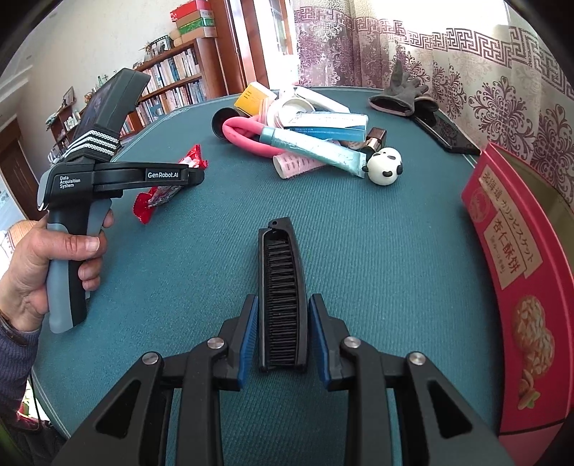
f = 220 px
For the grey glove and the phone, which is farther from the camera?
grey glove
From this photo, how wide is the black folding brush, in inches? Just the number.
1.1
